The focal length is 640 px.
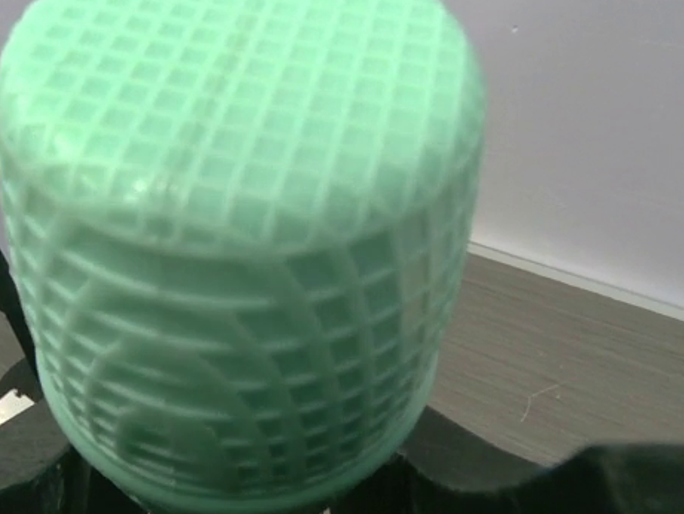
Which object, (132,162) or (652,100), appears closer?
(132,162)

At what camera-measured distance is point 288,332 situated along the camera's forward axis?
0.171ft

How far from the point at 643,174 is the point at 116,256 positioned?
2.097 feet

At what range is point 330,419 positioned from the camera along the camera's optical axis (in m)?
0.061

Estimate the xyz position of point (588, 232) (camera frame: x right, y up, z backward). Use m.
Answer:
(0.240, 0.024, -0.676)

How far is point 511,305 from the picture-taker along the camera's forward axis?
0.659m

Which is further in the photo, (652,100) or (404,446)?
(652,100)

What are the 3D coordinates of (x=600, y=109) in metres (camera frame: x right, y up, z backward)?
(0.224, 0.130, -0.605)

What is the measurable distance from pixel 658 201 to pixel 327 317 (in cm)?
63.9

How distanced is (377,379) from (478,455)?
28 millimetres

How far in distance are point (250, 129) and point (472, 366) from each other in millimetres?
569

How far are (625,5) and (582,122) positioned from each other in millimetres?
105

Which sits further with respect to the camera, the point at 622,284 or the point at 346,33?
the point at 622,284

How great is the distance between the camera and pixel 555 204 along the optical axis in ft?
2.224

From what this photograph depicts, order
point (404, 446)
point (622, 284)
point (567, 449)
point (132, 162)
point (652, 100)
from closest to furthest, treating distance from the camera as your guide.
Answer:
point (132, 162) → point (404, 446) → point (567, 449) → point (652, 100) → point (622, 284)

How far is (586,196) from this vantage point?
2.157 feet

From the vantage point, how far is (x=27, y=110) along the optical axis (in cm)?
5.0

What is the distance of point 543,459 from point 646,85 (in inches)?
12.62

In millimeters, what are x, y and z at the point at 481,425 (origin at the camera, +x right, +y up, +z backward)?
(112, -139, -544)

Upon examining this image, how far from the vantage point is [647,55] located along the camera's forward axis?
56.4 centimetres

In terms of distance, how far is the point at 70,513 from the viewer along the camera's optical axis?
0.073 meters

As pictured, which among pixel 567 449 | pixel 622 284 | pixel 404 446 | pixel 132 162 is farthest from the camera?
pixel 622 284

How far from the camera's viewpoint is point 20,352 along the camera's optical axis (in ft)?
2.063
